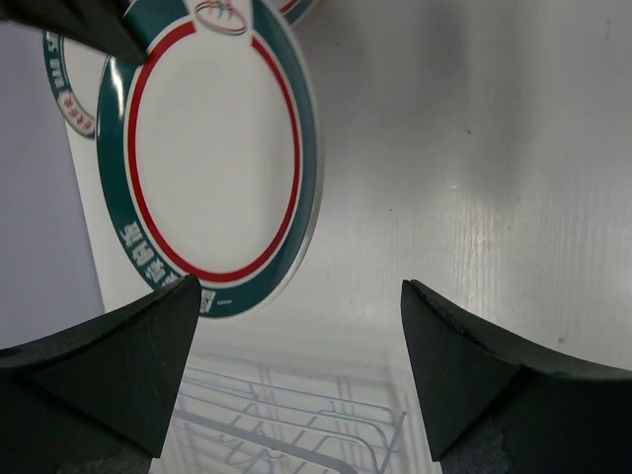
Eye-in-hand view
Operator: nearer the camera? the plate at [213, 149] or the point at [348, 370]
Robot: the plate at [213, 149]
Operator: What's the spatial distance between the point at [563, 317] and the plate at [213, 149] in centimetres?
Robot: 26.2 cm
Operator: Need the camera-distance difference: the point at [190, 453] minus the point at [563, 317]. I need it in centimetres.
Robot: 33.4 cm
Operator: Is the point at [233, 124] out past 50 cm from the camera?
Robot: no
